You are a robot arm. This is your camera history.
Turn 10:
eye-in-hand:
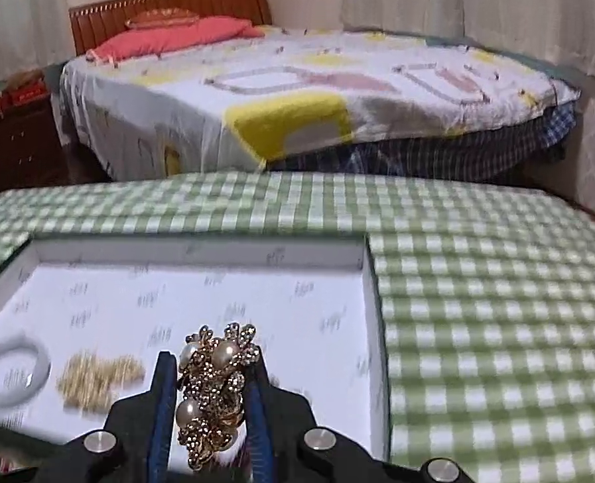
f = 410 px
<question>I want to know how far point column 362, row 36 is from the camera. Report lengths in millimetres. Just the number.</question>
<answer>1885</answer>
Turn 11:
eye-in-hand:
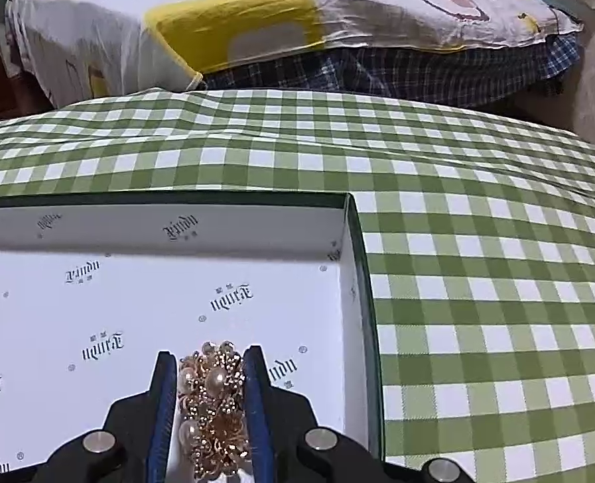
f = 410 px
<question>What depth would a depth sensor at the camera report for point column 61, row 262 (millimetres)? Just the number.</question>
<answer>185</answer>
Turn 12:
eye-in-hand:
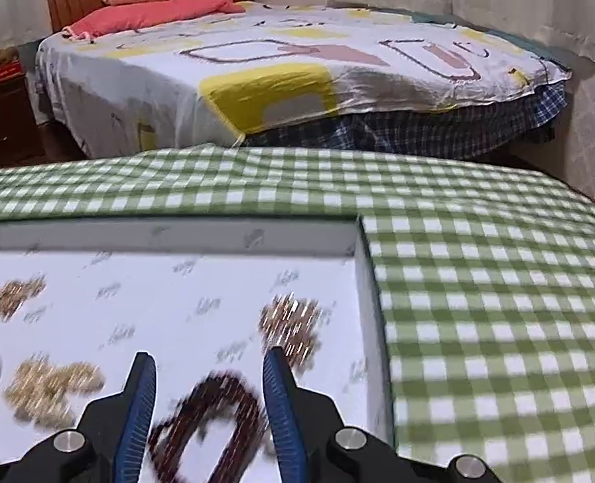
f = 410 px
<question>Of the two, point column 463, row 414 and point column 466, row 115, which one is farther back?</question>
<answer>point column 466, row 115</answer>
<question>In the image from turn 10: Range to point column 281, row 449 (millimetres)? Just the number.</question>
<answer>77</answer>
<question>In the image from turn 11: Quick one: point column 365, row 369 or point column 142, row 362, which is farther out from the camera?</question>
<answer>point column 142, row 362</answer>
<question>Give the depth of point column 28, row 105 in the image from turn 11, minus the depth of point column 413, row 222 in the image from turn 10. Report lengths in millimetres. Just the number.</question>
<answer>1202</answer>
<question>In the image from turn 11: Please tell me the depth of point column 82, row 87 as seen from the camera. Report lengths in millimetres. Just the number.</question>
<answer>632</answer>
